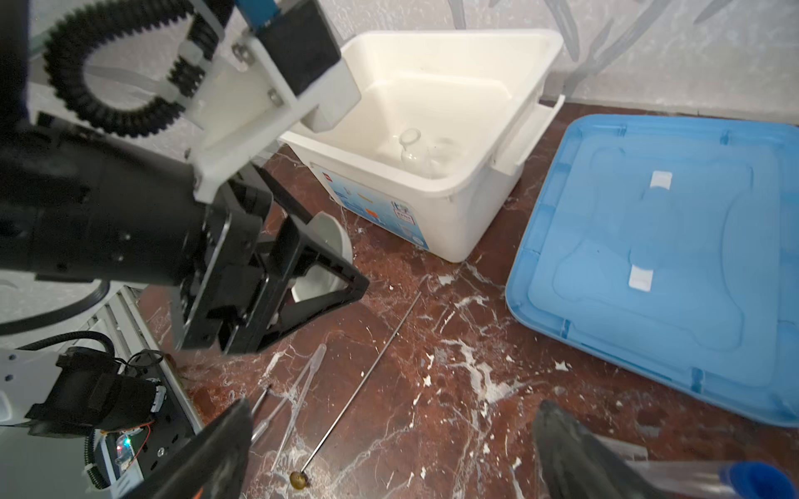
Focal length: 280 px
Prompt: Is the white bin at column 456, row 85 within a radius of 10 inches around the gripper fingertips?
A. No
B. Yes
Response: A. No

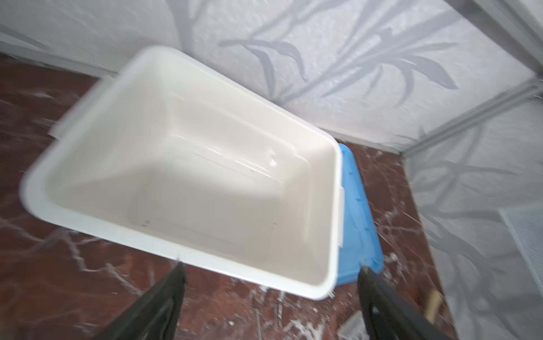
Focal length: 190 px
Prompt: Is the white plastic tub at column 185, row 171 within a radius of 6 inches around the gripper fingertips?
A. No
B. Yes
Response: A. No

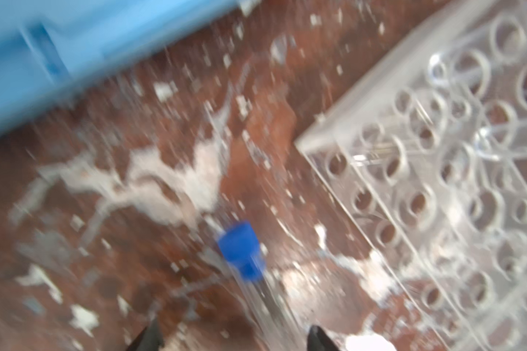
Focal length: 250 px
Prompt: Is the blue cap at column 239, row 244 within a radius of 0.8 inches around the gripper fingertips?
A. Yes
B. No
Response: B. No

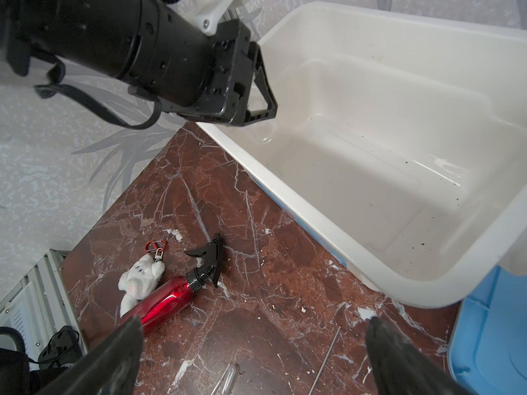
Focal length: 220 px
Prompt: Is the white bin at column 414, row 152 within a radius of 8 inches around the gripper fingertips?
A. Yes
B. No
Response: B. No

